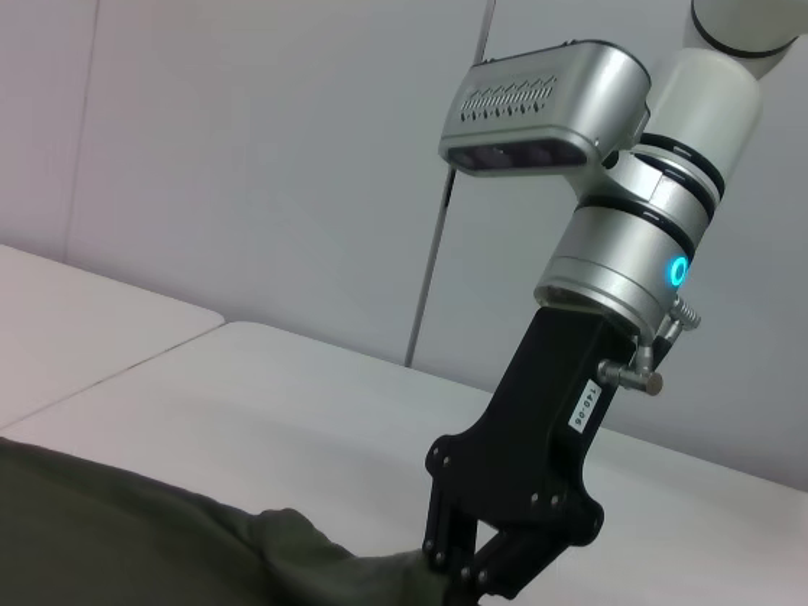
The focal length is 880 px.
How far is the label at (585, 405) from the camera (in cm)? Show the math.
Real size ~ 2.1 cm
Edge pixels: (575, 428), (595, 383)
Size in pixels = sqrt((595 - 575)**2 + (428 - 383)**2) = 49 px
Depth = focal length * real size / size in pixels = 880 * 2.1 / 49 = 37.7 cm
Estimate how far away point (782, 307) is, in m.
0.759
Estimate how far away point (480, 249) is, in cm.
79.6
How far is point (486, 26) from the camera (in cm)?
75.7
